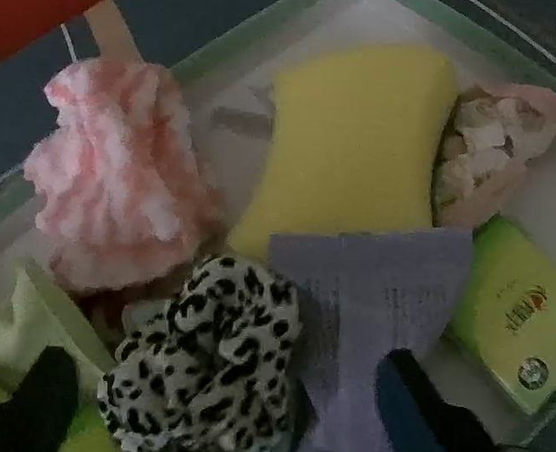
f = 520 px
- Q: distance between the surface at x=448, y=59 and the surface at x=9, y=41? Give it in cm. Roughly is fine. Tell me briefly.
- The distance of the surface at x=448, y=59 from the surface at x=9, y=41 is about 44 centimeters.
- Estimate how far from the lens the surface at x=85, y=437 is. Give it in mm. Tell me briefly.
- Relative to the camera, the surface at x=85, y=437 sits at a depth of 180 millimeters.
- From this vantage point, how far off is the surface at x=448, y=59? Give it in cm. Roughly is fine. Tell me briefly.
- Looking through the camera, the surface at x=448, y=59 is about 18 centimeters away.
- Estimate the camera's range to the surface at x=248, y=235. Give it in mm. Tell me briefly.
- The surface at x=248, y=235 appears at a camera distance of 189 millimeters.
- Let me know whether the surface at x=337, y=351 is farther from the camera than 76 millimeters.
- yes
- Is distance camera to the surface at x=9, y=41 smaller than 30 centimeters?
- no
